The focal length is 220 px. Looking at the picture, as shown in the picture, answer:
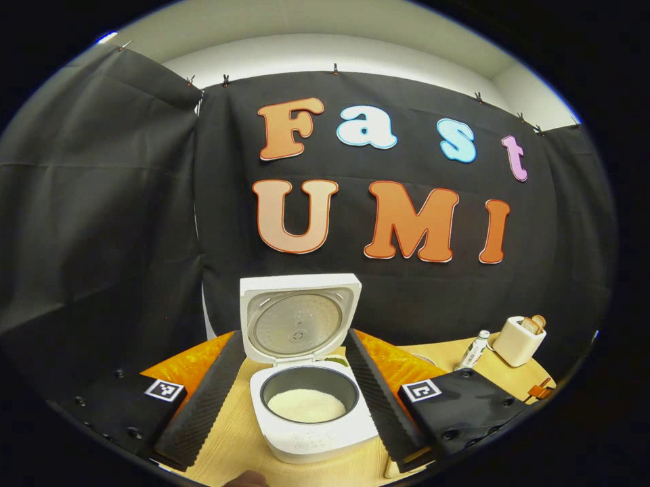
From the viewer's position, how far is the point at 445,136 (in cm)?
66.3

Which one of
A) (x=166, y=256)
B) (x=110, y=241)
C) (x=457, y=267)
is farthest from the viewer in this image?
(x=457, y=267)

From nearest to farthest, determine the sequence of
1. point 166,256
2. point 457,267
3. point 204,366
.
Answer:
1. point 204,366
2. point 166,256
3. point 457,267

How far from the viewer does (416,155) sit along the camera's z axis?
69.3cm

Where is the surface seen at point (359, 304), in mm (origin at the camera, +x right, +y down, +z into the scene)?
(136, 256, 777)

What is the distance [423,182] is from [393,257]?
0.326m

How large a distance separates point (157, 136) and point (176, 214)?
36.8cm

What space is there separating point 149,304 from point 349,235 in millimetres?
751

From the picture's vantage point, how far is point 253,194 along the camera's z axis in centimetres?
78.9

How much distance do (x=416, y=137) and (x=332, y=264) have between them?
0.642 meters

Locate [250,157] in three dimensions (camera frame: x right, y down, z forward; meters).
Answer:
(-0.284, -0.387, 0.754)

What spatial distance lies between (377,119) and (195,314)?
45.91 inches

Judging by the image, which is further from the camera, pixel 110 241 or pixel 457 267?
pixel 457 267

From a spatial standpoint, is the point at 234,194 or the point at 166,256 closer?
the point at 166,256

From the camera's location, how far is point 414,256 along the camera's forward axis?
738 mm

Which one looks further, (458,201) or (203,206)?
(203,206)

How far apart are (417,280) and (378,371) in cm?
72.5

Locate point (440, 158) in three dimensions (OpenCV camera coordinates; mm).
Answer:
(452, -358, 681)

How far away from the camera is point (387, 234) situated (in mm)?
734

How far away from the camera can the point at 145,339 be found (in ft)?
1.526

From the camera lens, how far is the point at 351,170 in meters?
0.721

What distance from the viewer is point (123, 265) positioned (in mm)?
430

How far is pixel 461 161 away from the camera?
66.7cm
